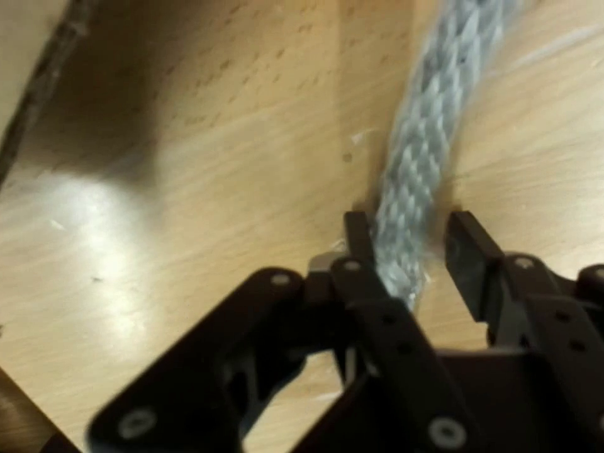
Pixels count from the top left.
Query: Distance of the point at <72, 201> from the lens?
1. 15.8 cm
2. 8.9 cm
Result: 1
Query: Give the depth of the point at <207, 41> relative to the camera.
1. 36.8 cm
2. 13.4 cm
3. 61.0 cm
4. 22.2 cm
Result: 2
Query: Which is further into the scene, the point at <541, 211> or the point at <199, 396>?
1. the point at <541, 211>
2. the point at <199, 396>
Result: 1
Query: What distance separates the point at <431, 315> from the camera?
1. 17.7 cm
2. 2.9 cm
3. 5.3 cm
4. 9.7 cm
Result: 1
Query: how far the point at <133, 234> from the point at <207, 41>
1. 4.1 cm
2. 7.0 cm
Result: 2
